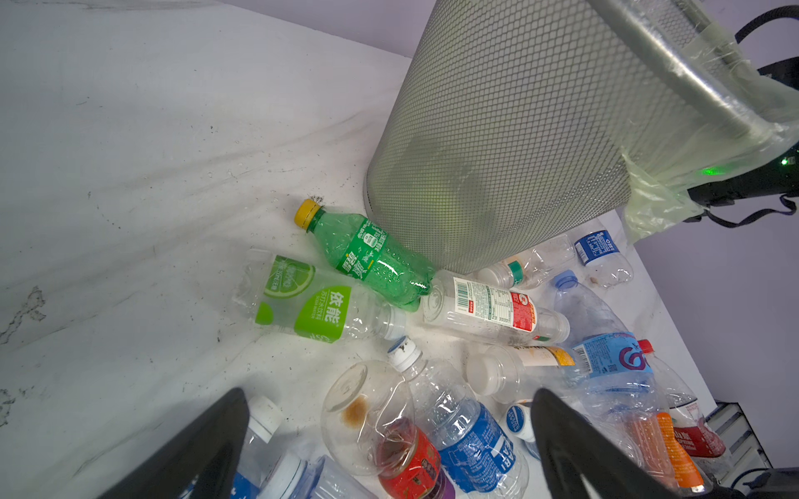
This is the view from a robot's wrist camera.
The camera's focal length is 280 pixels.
Prompt: In the approach direction, what's the distance between the fingertips and the yellow cap? No need to be exact.
Response: 0.22 metres

Prompt: what sideways move puts the gripper in line with the blue Pocari Sweat bottle near <456, 421>? No need to be exact.
Response: 0.06 metres to the right

Prompt: For the gripper to line up with the blue Pocari Sweat bottle near <456, 421>, what vertical move in the gripper's frame is needed? No need to be exact.
Response: 0.16 metres down

Prompt: Give the horizontal offset in the image from the fingertips to the yellow cap. No need to be exact.
Response: 0.08 metres to the left

Prompt: What is the forward (approach-axis) distance from the jaw tips to the blue Pocari Sweat bottle near <456, 421>? No need to be exact.
Response: 0.10 metres

